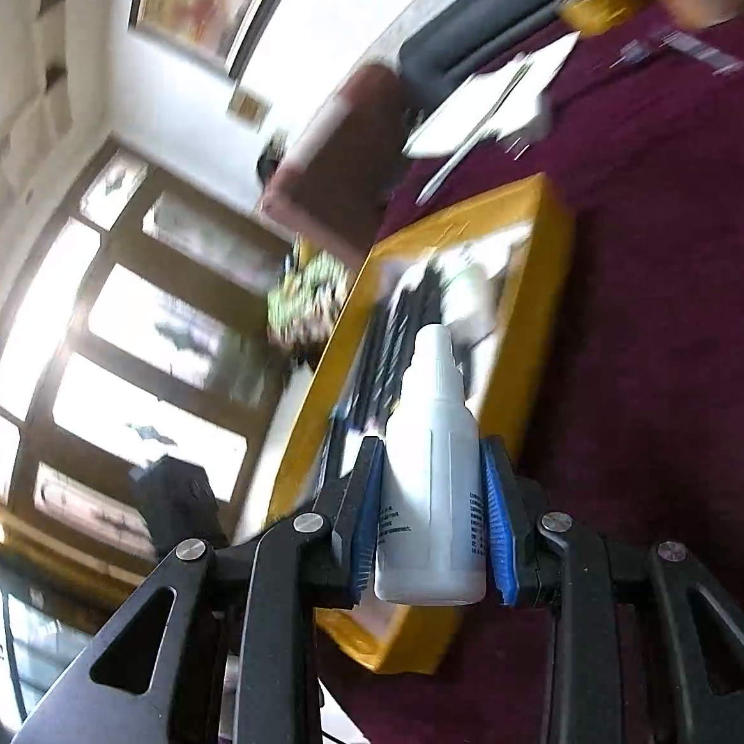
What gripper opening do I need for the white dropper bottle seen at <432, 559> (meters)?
Roughly 0.026 m.
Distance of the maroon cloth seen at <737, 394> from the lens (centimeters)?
The maroon cloth seen at <737, 394> sits about 12.4 cm away.
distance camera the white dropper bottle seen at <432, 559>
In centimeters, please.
It's roughly 8.8 cm from the lens.
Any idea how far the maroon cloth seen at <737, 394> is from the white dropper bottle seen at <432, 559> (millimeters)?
Best guess: 137 mm.
